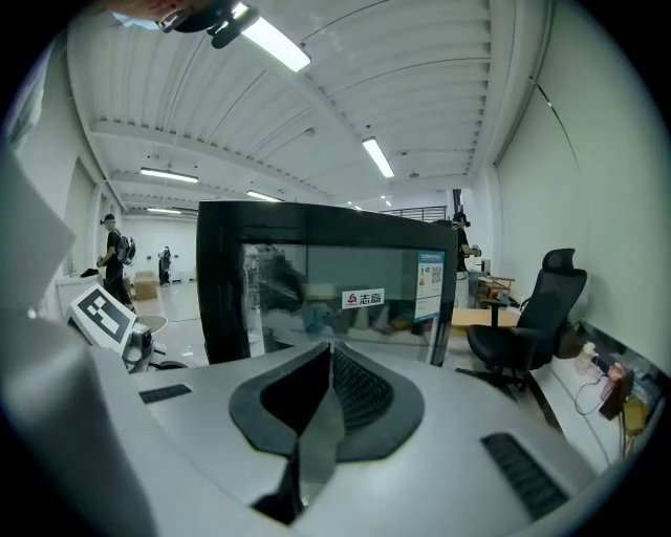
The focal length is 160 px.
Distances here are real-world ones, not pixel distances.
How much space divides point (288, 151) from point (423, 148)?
91.93 inches

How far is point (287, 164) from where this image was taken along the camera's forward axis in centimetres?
277.9

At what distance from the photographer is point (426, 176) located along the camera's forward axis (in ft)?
10.067

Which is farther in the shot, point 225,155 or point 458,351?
point 225,155

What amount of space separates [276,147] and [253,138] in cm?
41.7

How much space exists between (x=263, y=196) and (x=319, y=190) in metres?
1.490

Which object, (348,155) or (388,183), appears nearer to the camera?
(348,155)

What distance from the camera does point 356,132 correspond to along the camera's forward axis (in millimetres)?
1946

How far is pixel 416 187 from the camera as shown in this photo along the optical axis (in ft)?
10.972

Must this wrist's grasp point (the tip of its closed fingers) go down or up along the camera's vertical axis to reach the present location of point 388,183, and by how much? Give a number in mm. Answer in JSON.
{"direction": "up", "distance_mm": 2119}

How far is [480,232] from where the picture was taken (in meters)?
2.465

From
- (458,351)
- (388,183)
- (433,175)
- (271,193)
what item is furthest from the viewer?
(271,193)

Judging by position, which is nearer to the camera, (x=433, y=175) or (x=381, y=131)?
(x=381, y=131)

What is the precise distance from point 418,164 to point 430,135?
0.838m

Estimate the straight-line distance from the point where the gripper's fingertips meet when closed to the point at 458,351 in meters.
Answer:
2.136

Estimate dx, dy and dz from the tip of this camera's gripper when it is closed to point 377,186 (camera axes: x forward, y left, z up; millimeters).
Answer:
(3664, -1066, 2114)

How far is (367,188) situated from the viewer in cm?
392.2

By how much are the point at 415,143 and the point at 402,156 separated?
1.411 feet

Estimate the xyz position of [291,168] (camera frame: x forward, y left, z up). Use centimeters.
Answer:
(294.3, 94.1, 204.2)

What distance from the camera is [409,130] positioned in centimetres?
178.9

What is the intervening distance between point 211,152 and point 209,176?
1.227 metres

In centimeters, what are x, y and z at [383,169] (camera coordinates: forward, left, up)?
(238.6, -78.3, 163.7)

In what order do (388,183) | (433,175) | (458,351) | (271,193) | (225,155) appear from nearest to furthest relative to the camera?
(458,351)
(225,155)
(433,175)
(388,183)
(271,193)

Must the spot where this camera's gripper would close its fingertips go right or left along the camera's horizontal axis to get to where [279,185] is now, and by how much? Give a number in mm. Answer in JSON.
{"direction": "left", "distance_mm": 1463}

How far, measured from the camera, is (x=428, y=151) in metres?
2.194

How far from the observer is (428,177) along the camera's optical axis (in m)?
3.094

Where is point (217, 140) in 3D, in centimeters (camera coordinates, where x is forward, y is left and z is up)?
(176.3, 191.1, 201.7)
